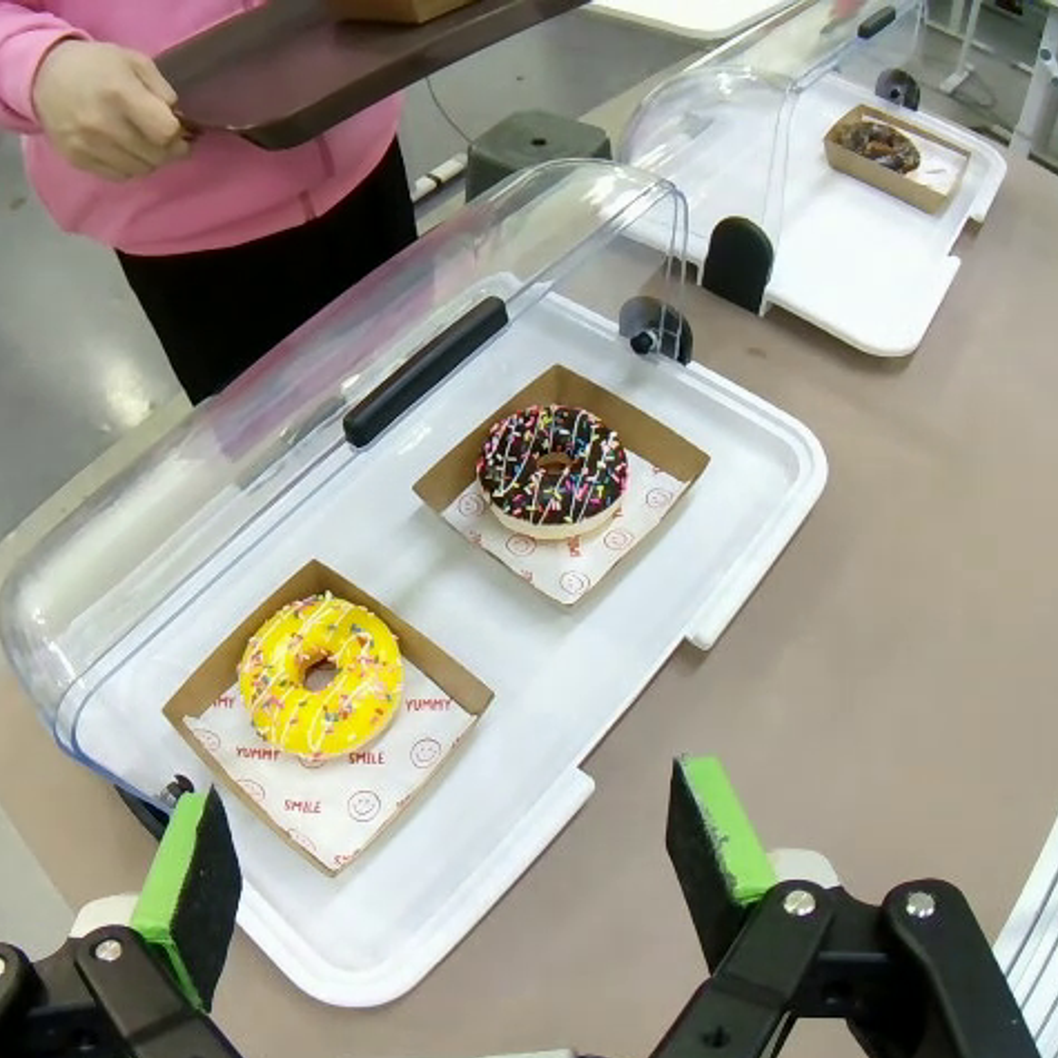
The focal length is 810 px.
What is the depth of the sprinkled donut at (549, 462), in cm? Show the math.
Actual span ≈ 9.2 cm
Edge pixels: (477, 472), (627, 472)
Span in the image = 627 - 477 = 150 px
Distance from the camera = focal length × actual span / span in the image = 810 × 9.2 / 150 = 49.7 cm
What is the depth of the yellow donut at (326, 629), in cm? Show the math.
Actual span ≈ 9.0 cm
Edge pixels: (247, 702), (399, 652)
Span in the image = √((399 - 247)² + (702 - 652)²) = 160 px
Distance from the camera = focal length × actual span / span in the image = 810 × 9.0 / 160 = 45.6 cm
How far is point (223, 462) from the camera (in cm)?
33.4
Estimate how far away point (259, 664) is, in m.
0.44
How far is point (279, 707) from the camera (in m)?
0.43
